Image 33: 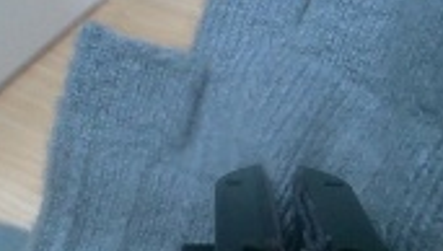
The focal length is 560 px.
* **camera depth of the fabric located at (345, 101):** 11.1 centimeters
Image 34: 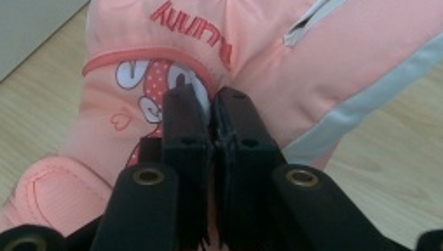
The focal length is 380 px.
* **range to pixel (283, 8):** 12.1 centimeters
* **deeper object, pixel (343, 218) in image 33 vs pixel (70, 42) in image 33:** Pixel (70, 42) in image 33
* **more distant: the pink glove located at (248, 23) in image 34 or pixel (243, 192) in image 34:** The pink glove located at (248, 23) in image 34
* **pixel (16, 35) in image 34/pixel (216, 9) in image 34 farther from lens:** Pixel (16, 35) in image 34
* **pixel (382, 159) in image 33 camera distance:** 10.2 centimeters
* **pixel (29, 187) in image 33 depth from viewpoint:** 33.0 centimeters
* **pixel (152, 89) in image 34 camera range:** 11.6 centimeters
